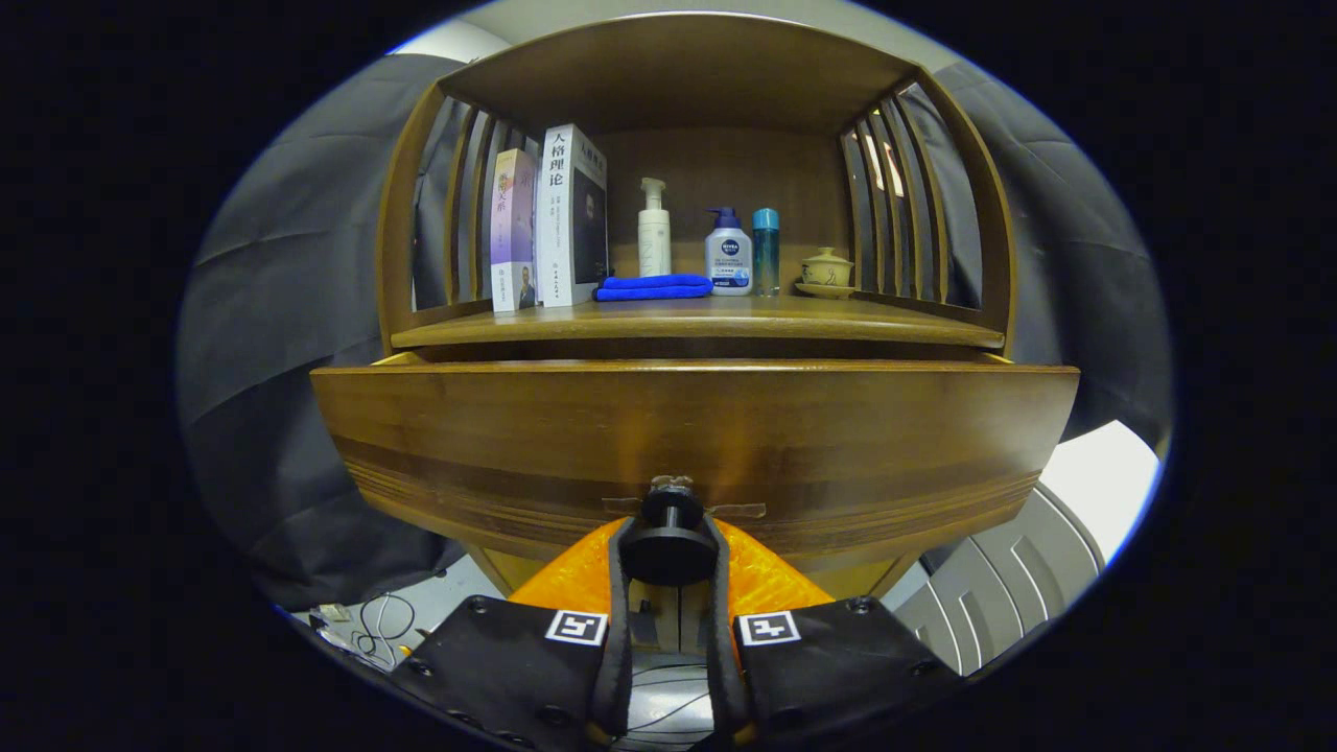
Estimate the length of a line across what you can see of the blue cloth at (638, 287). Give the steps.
True size ≈ 13.1 cm
Edges: (596, 289), (711, 285)
Size in the image = √((711 - 596)² + (289 - 285)²) = 115 px
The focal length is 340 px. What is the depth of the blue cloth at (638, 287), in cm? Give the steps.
Depth = focal length × true size / size in the image = 340 × 13.1 / 115 = 38.7 cm
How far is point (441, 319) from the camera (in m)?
0.294
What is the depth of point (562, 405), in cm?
13.0
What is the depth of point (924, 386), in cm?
11.5
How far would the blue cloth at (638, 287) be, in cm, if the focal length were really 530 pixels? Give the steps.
Depth = focal length × true size / size in the image = 530 × 13.1 / 115 = 60.4 cm
